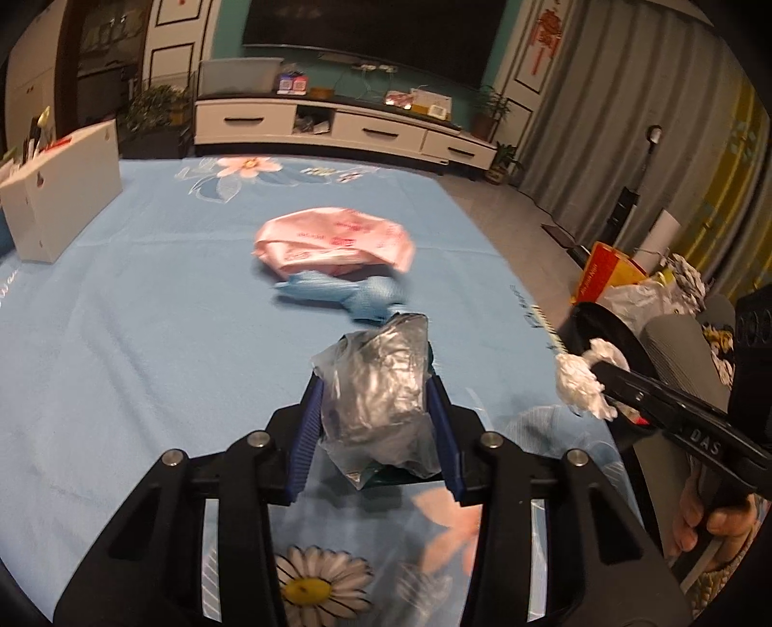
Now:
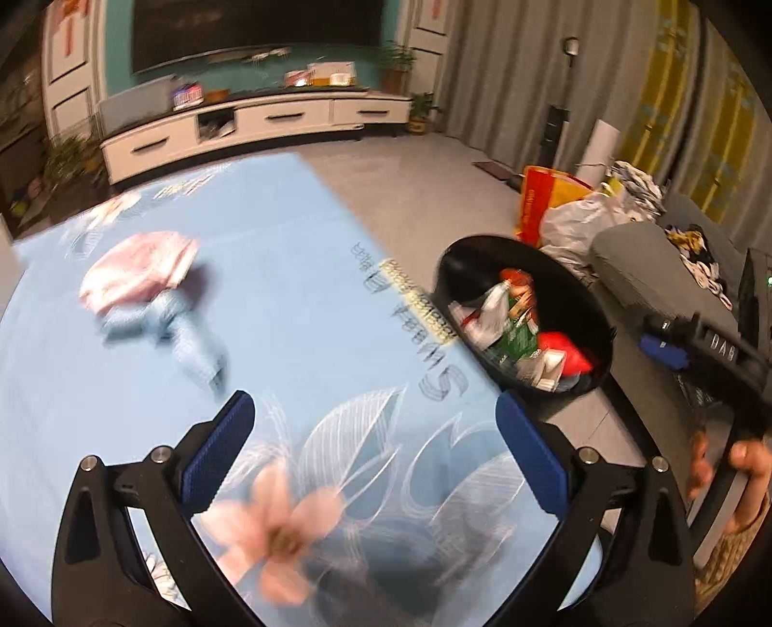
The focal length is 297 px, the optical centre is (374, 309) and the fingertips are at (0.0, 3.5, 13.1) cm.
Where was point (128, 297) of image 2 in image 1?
[324, 265]
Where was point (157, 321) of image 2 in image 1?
[377, 302]
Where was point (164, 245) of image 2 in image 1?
[386, 230]
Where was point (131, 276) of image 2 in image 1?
[327, 245]
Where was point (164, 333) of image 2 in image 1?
[376, 315]
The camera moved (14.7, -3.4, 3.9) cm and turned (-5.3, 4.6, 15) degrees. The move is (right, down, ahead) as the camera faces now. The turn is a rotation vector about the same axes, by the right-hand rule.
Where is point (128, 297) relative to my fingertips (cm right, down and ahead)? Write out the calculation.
Same point in image 1: (324, 265)
Lens distortion: too large to triangulate
Estimated depth ≈ 19.3 cm
Right of the camera ≈ -21.6 cm
Down from the camera ≈ -1.0 cm
From the fingertips = (right, down, depth) − fingertips = (-21.6, -1.0, 19.3) − (0.0, 3.5, 13.1) = (-21.6, -4.5, 6.2) cm
Between the fingers? no
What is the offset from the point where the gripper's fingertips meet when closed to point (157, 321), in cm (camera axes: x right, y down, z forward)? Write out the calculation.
Same point in image 1: (377, 302)
Lens distortion: too large to triangulate
Estimated depth ≈ 18.6 cm
Right of the camera ≈ -16.9 cm
Down from the camera ≈ 1.0 cm
From the fingertips = (right, down, depth) − fingertips = (-16.9, 1.0, 18.6) − (0.0, 3.5, 13.1) = (-16.9, -2.5, 5.5) cm
Between the fingers? no
